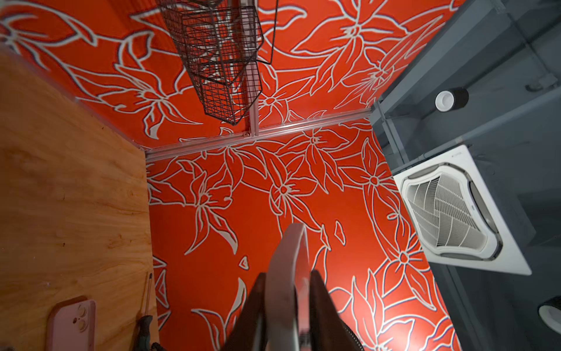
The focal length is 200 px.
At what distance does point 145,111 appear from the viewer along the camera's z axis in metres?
0.550

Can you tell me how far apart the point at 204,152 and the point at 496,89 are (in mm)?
2718

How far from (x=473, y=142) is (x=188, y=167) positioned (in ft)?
7.370

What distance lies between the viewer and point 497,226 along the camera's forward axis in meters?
1.478

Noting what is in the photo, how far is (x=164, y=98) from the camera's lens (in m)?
0.527

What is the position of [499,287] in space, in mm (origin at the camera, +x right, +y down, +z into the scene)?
(2431, 1260, 2228)

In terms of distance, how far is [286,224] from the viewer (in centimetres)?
74.2

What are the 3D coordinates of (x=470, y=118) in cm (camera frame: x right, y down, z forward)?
(203.7, -51.9, 215.5)

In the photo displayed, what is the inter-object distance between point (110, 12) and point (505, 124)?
2160 mm

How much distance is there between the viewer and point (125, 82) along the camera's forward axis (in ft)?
1.485

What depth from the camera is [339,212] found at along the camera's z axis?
2.549 feet

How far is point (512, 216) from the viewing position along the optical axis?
1526 millimetres

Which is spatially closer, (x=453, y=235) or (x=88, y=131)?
(x=88, y=131)

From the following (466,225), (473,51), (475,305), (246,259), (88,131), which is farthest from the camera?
(475,305)

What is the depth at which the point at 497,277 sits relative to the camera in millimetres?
2248

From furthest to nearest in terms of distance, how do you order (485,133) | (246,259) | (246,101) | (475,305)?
(475,305)
(485,133)
(246,259)
(246,101)

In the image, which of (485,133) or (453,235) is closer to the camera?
(485,133)

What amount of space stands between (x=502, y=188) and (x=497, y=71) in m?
1.114

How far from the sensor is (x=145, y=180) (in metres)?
0.641

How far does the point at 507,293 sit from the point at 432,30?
3064mm

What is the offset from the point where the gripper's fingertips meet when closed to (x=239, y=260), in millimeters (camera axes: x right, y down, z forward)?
(-158, 250, 595)

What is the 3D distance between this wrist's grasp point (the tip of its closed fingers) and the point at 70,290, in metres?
0.450

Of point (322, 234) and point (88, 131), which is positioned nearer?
point (88, 131)

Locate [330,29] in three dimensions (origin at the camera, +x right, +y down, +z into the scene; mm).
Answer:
(109, -308, 468)

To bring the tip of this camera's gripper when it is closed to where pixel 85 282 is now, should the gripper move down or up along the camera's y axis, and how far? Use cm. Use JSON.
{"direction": "down", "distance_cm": 14.2}

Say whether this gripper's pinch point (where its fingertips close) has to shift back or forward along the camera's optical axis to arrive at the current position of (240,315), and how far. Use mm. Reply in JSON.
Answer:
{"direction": "back", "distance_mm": 26}

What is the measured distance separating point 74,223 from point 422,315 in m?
1.026
